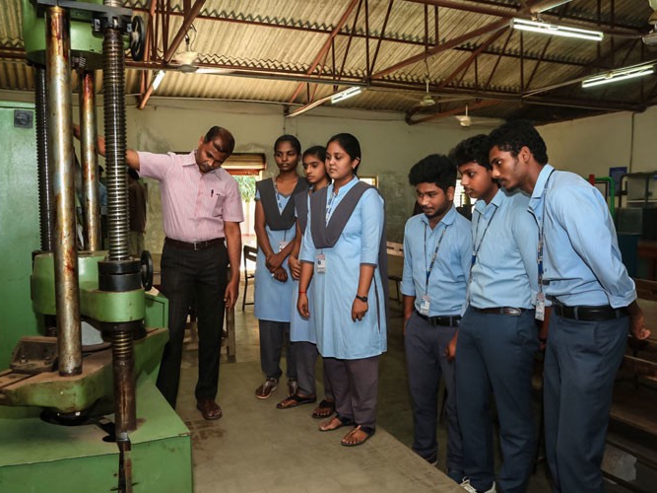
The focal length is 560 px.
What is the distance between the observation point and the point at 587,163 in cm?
1254

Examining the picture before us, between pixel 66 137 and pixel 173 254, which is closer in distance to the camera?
pixel 66 137

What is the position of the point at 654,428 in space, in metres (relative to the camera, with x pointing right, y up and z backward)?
(1.43, -0.80, -2.46)

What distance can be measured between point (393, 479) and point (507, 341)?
747 mm

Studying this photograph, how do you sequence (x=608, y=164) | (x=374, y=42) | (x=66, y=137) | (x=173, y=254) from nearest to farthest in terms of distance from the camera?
(x=66, y=137)
(x=173, y=254)
(x=374, y=42)
(x=608, y=164)

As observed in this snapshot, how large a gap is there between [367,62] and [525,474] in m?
7.15

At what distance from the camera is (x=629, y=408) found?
268 centimetres

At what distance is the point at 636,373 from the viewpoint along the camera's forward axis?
2.49m

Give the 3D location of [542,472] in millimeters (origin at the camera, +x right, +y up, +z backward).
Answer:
(1130, -1195, -2974)

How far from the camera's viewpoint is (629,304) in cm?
201

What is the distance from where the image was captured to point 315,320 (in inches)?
113

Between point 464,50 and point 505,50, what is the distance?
2.61 ft

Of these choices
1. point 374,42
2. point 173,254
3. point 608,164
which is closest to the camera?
point 173,254

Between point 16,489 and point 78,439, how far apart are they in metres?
0.17

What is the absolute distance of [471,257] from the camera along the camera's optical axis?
2.54 m

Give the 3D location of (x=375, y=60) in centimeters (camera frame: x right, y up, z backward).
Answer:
(77, 301, -913)

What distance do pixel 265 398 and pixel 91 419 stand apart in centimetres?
186

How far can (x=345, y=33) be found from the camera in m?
8.66

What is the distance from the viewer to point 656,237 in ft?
32.1

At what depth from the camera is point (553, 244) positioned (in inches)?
81.7

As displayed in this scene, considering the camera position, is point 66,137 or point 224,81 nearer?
point 66,137

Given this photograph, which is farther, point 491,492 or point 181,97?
point 181,97

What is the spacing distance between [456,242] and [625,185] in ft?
33.6
